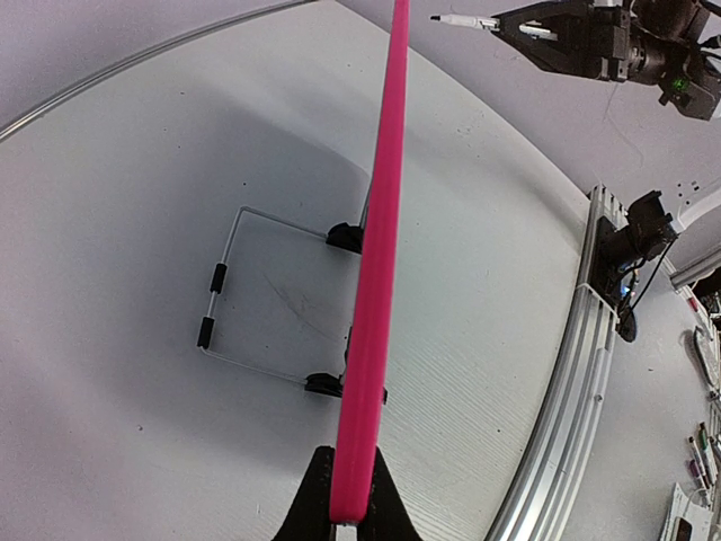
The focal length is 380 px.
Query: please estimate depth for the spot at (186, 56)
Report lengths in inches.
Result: 18.7 in
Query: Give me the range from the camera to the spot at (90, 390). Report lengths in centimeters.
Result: 25.9 cm
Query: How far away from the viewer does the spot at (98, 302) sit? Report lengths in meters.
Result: 0.294 m
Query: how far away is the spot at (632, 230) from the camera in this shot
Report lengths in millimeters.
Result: 526 mm
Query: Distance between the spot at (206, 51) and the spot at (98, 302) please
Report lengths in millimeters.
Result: 409 mm
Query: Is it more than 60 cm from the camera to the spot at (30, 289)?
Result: nope
